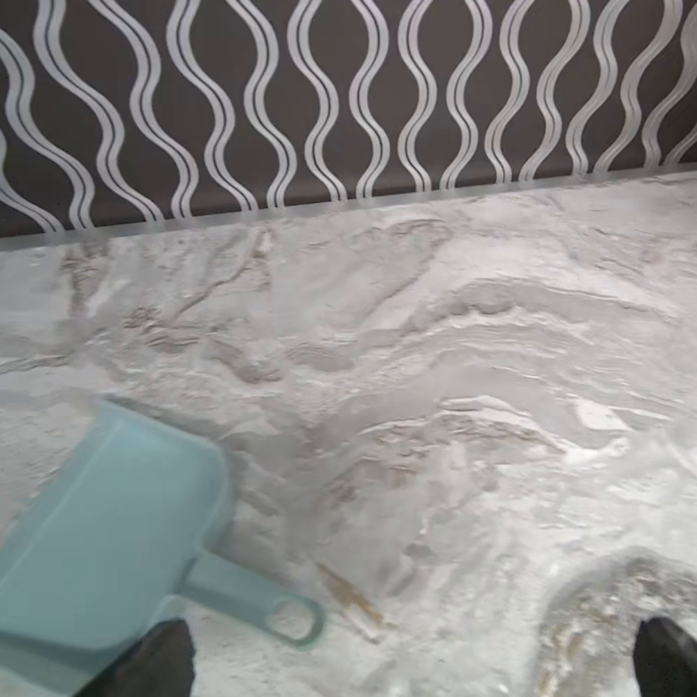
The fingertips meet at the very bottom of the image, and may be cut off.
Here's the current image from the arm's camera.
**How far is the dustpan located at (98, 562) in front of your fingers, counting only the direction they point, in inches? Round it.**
About 5in

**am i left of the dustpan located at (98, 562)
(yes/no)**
No

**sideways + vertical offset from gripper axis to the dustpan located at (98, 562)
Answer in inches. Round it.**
Left: 7in, then down: 4in

